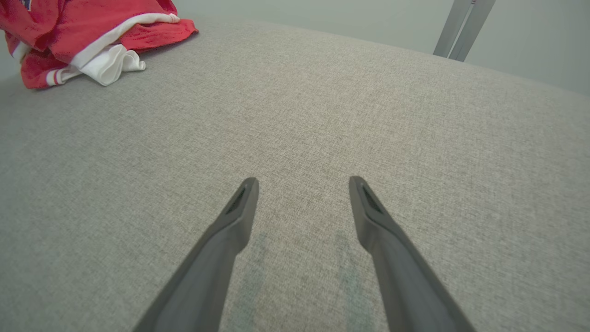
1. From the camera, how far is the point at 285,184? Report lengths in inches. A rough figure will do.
6 in or so.
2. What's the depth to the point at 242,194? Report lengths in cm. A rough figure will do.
Somewhere near 9 cm.
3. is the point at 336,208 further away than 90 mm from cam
Yep
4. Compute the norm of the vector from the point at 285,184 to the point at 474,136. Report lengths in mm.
Around 163 mm, point to point.
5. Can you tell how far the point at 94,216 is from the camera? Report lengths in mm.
About 156 mm.
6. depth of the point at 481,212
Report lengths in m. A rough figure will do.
The camera is 0.14 m from the point at 481,212.
